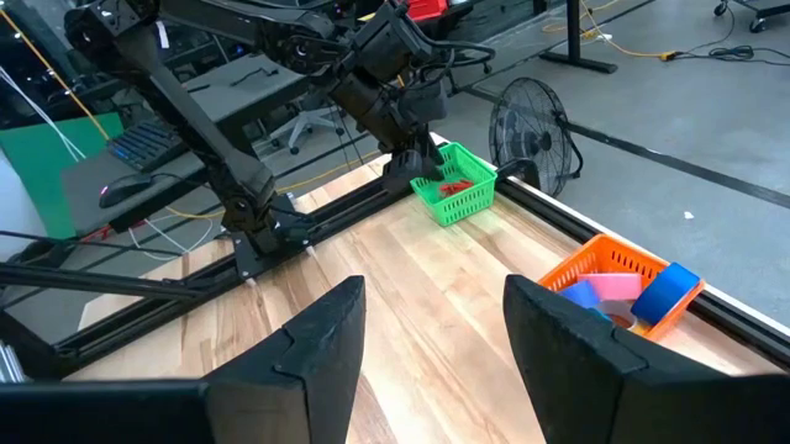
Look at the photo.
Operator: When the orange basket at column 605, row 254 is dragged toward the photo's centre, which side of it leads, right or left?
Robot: left
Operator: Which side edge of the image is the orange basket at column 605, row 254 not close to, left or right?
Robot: left
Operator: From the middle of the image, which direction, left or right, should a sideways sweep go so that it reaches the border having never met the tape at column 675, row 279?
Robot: left
